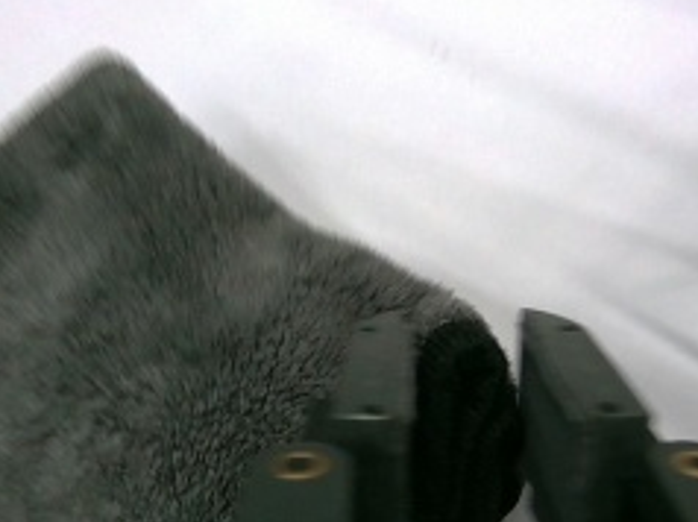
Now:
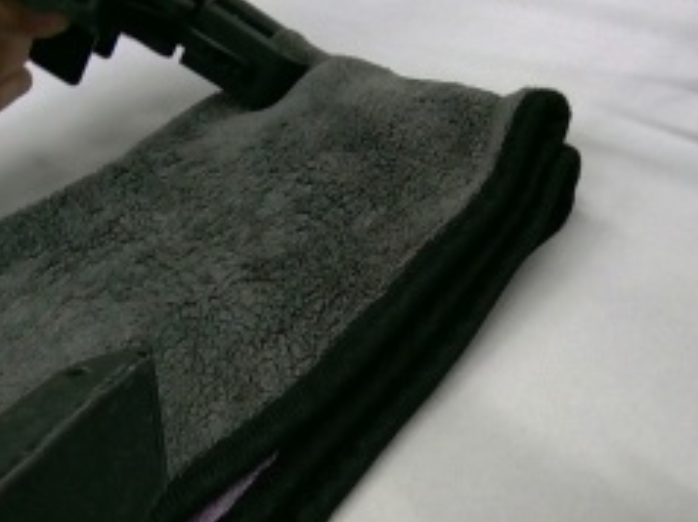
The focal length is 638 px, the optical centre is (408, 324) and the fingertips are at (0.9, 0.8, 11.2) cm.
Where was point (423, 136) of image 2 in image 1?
[308, 358]
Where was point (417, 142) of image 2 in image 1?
[297, 371]
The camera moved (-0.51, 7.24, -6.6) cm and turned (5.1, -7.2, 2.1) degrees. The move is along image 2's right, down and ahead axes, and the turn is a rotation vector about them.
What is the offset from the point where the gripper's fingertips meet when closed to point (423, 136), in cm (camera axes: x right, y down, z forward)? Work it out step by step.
In image 1: (308, 358)
Lens distortion: small
Without the rotation = (308, 358) rotated by (-5.1, 7.2, -2.1) degrees = (391, 417)
Parallax in y = 417 - 136 = 281 px
Pixels from centre = 417 - 324 = 93 px
Depth = (focal length × move down - pixels from centre × move ahead) / parallax = (638 × 7.24 - 93 × (-6.6)) / 281 = (4619.12 - (-613.8)) / 281 = 5232.92 / 281 = 18.6 cm
Right of the camera = (x - centre x) × depth / focal length = (423 - 408) × 18.6 / 638 = 0.4 cm
Down from the camera = (y - centre y) × depth / focal length = (136 - 324) × 18.6 / 638 = -5.5 cm
From the fingertips = (right, down, depth) - fingertips = (0.4, -5.5, 18.6) - (0.9, 0.8, 11.2) = (-0.5, -6.3, 7.4) cm
Between the fingers? no
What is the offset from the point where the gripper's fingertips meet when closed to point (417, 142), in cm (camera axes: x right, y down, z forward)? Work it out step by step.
In image 1: (297, 371)
Lens distortion: small
Without the rotation = (297, 371) rotated by (-5.1, 7.2, -2.1) degrees = (380, 430)
Parallax in y = 430 - 142 = 288 px
Pixels from centre = 430 - 324 = 106 px
Depth = (focal length × move down - pixels from centre × move ahead) / parallax = (638 × 7.24 - 106 × (-6.6)) / 288 = (4619.12 - (-699.6)) / 288 = 5318.72 / 288 = 18.5 cm
Right of the camera = (x - centre x) × depth / focal length = (417 - 408) × 18.5 / 638 = 0.3 cm
Down from the camera = (y - centre y) × depth / focal length = (142 - 324) × 18.5 / 638 = -5.3 cm
From the fingertips = (right, down, depth) - fingertips = (0.3, -5.3, 18.5) - (0.9, 0.8, 11.2) = (-0.6, -6.1, 7.3) cm
Between the fingers? no
